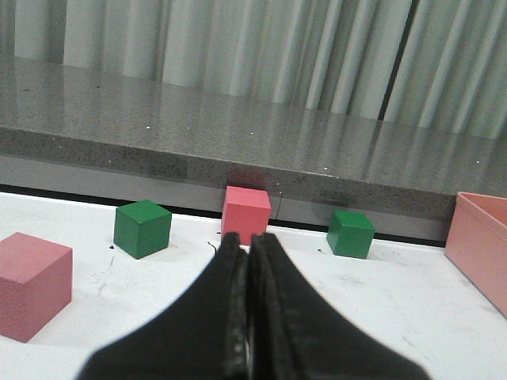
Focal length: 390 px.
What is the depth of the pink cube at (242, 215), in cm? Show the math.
Real size ≈ 6.1 cm
Endpoints: (223, 213), (268, 219)
Apparent size = √((268 − 223)² + (219 − 213)²) = 45 px
Distance = focal length × real size / apparent size = 390 × 6.1 / 45 = 52.9 cm
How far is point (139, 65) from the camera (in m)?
1.12
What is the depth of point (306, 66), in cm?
117.4
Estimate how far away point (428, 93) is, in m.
1.21
